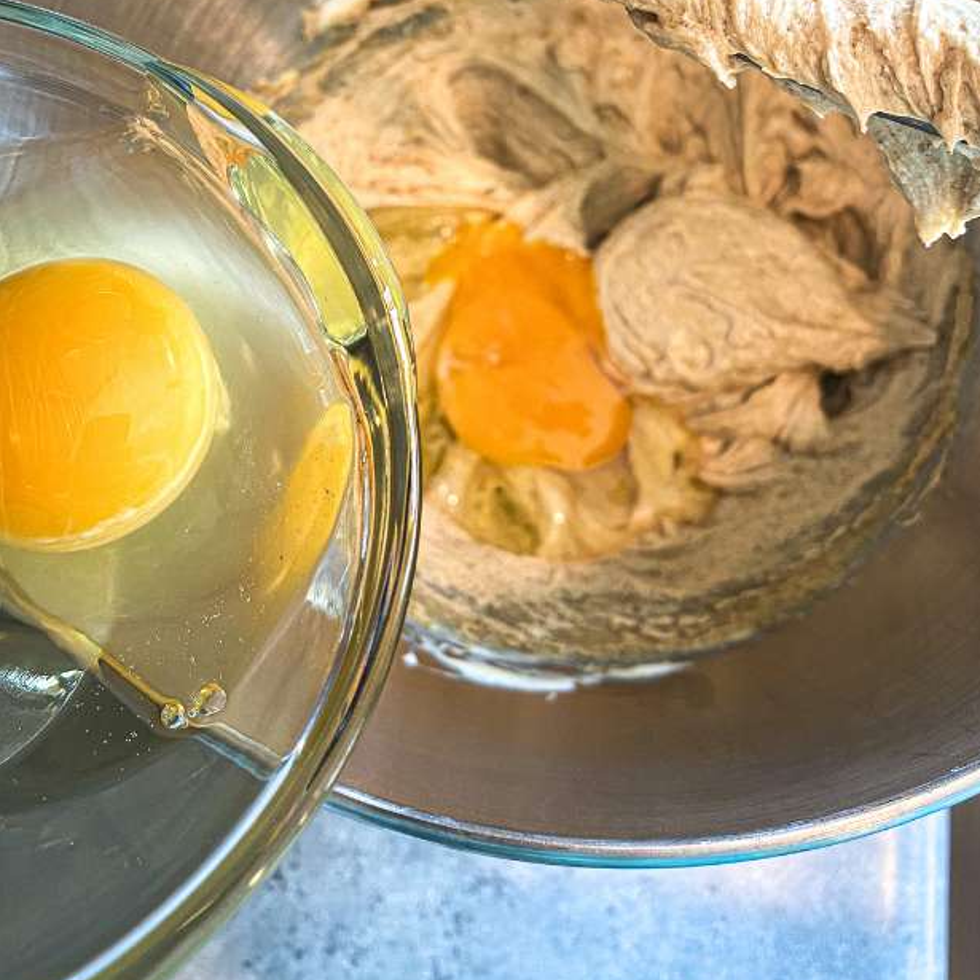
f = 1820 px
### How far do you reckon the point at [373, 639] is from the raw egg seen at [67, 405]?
48 millimetres.

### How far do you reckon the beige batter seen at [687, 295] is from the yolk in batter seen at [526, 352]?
31 millimetres.

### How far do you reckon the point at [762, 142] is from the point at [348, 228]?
95 millimetres.

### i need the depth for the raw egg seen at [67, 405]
229 millimetres.

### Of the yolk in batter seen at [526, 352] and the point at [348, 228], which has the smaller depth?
The point at [348, 228].

